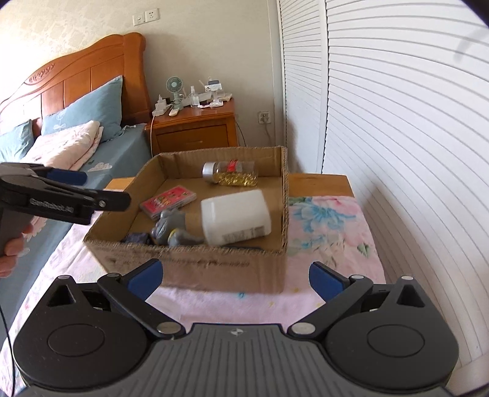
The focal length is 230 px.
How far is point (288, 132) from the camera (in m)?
1.397
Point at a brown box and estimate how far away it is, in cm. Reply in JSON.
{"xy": [204, 267], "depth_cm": 23.3}
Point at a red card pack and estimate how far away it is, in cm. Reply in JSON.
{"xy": [179, 196], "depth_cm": 38.6}
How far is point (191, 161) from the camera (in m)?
0.437
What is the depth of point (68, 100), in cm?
109.4
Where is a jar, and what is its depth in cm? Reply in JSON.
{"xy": [235, 173], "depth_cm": 39.3}
